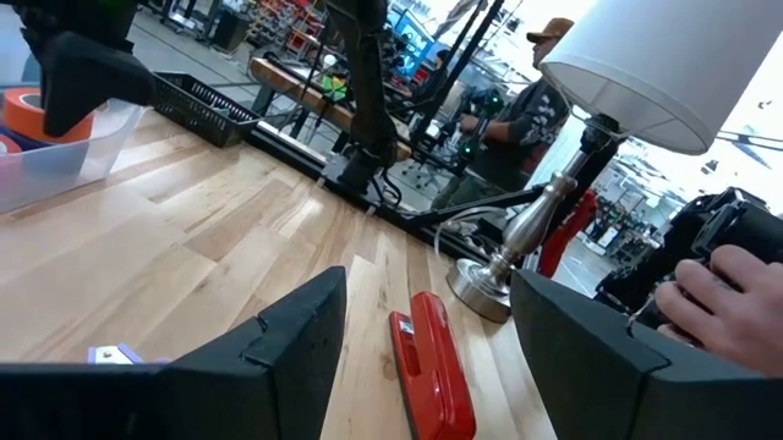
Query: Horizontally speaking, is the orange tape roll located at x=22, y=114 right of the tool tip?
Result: No.
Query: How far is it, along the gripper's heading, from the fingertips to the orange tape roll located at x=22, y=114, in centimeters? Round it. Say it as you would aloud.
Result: Twenty-five centimetres.
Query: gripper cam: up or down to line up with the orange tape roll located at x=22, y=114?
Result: Up.
